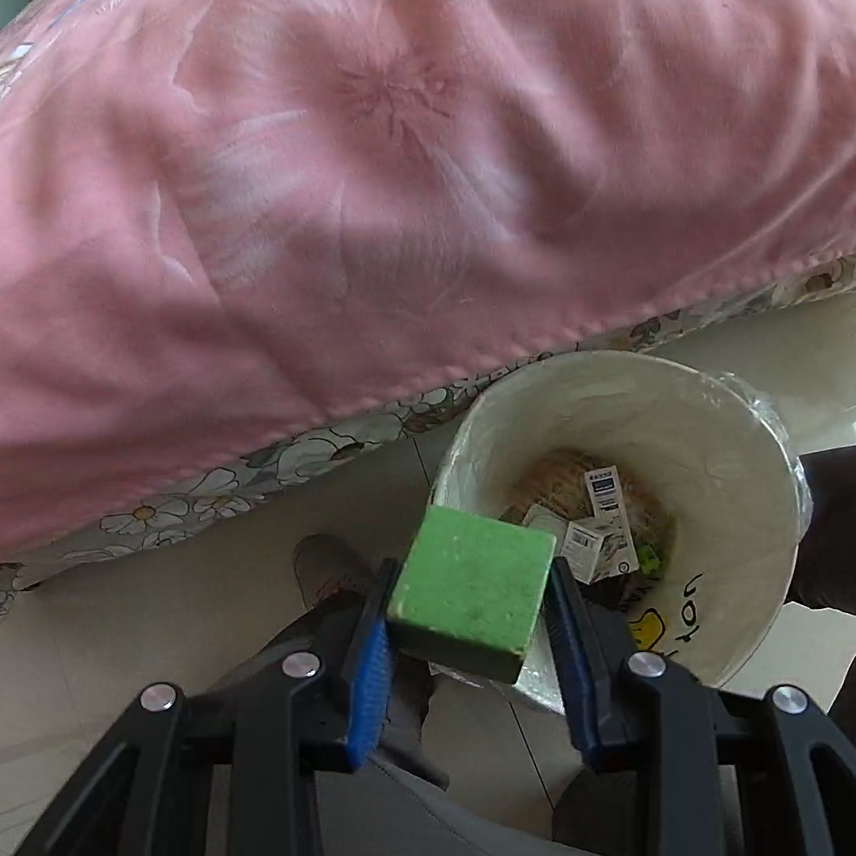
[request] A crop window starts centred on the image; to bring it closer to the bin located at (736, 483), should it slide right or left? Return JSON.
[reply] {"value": "right"}
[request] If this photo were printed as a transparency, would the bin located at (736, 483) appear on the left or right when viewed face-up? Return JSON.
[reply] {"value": "right"}
